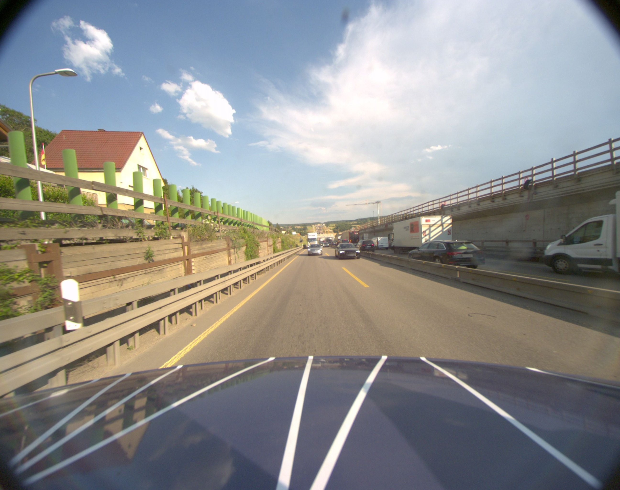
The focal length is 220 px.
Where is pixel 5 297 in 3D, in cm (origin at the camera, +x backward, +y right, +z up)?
(-252, -354, -57)

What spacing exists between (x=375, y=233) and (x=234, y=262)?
163 feet

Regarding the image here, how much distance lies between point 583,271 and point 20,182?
1435 cm

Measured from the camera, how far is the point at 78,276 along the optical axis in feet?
10.9

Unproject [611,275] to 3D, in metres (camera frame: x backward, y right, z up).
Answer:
(-6.91, 9.53, -0.90)

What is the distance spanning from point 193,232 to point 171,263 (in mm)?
1578

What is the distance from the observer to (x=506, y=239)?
18.3 m

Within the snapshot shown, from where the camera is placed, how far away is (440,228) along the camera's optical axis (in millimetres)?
17627

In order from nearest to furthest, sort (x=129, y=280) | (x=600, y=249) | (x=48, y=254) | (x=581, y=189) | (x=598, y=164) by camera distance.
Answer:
1. (x=48, y=254)
2. (x=129, y=280)
3. (x=600, y=249)
4. (x=598, y=164)
5. (x=581, y=189)

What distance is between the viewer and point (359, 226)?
245ft

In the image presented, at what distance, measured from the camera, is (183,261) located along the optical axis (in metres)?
5.92

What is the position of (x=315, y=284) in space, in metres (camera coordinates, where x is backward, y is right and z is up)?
(-8.75, 0.17, -1.48)

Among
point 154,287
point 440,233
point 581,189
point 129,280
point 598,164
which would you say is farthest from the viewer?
point 440,233

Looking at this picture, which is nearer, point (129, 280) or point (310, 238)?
point (129, 280)

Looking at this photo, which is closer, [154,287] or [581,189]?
[154,287]

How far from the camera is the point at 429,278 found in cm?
915

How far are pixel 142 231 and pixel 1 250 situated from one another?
88.0 inches

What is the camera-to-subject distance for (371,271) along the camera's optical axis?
469 inches

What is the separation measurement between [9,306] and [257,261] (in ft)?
26.9

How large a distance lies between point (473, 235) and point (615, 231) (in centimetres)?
1684

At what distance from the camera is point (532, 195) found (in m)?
14.9

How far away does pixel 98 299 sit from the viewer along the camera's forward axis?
3.53 meters
